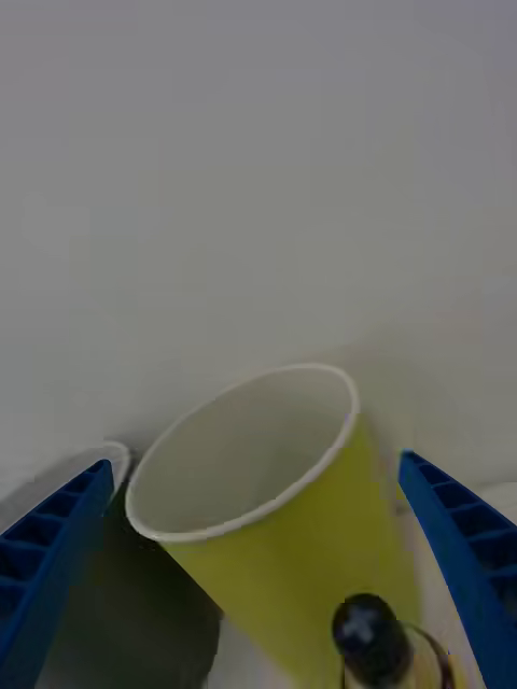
Operator: Locate the light green bin and estimate the distance from the camera (centimeters). Don't guess: give "skip" if it isn't shown.
Robot: (311,559), 28.1 centimetres
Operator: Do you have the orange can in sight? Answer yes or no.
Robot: No
Operator: Tell me the distance between the camera and the spot at (224,617).
Robot: Approximately 48.4 centimetres
Operator: camera to the spot at (220,229) distance pls
Robot: Approximately 39.0 centimetres
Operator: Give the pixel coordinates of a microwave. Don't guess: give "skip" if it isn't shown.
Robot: skip
